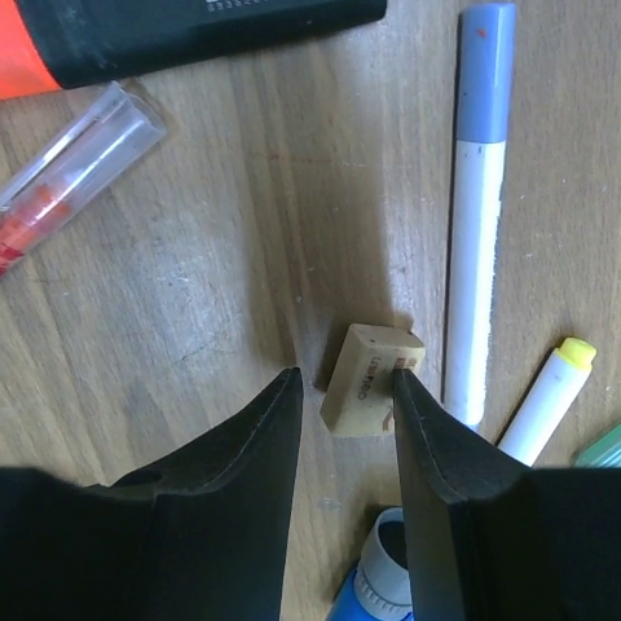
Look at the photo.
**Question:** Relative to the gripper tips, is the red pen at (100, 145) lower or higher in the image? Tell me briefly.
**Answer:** In the image, the red pen at (100, 145) appears higher than the gripper tips.

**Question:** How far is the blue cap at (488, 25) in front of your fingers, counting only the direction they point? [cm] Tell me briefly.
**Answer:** Around 4.4 centimetres to go.

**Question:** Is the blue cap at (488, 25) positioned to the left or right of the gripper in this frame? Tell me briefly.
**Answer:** Right, I think.

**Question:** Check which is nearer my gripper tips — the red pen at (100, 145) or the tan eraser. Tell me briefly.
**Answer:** The answer is the tan eraser.

